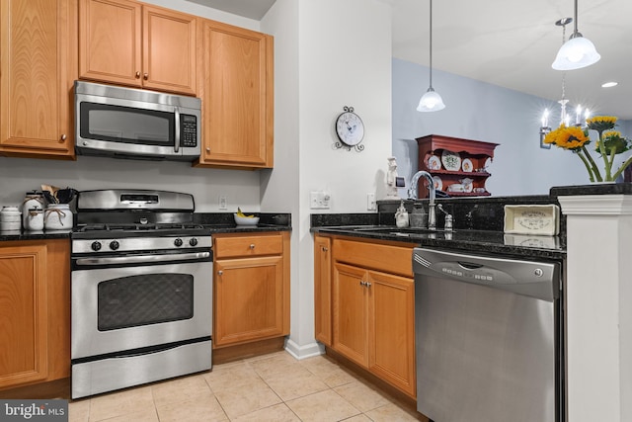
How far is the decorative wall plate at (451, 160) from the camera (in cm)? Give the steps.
Edges: (450, 151), (450, 171)
Physical span ≈ 23.6 cm
Span in pixels = 171 - 151 = 20 px
Focal length ≈ 370 px
Depth = focal length * physical span / span in pixels = 370 * 23.6 / 20 = 436.6 cm
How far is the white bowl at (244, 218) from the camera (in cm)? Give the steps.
Edges: (233, 218), (258, 221)
Physical span ≈ 20.0 cm
Span in pixels = sqrt((258 - 233)^2 + (221 - 218)^2) = 25 px
Depth = focal length * physical span / span in pixels = 370 * 20.0 / 25 = 296.0 cm
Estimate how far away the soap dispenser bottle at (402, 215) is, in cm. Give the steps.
Edges: (401, 200), (403, 228)
Physical span ≈ 20.4 cm
Span in pixels = sqrt((403 - 401)^2 + (228 - 200)^2) = 28 px
Depth = focal length * physical span / span in pixels = 370 * 20.4 / 28 = 269.6 cm
